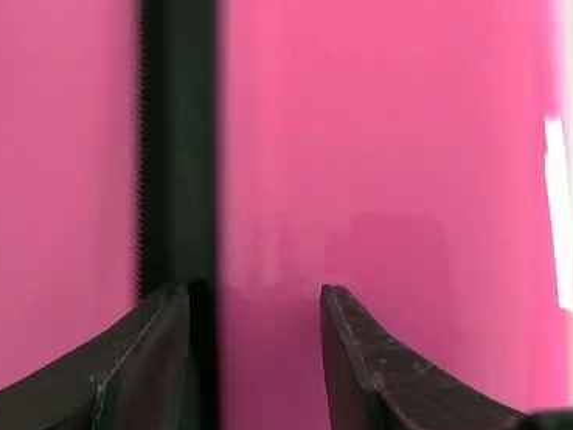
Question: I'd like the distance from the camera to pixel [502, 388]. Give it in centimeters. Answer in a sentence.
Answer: From the lens, pixel [502, 388] is about 15.4 cm away.

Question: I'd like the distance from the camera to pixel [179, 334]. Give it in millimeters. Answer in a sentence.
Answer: Pixel [179, 334] sits 127 mm from the camera.

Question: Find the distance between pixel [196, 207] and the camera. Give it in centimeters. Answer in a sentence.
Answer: Pixel [196, 207] lies at roughly 15.6 cm from the camera.

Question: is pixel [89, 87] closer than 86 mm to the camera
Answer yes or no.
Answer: No

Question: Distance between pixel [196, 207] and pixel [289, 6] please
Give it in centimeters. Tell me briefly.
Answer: Straight-line distance, pixel [196, 207] to pixel [289, 6]: 6.0 cm.

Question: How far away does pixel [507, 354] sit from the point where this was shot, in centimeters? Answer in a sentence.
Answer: The camera sees pixel [507, 354] at a depth of 15.6 cm.

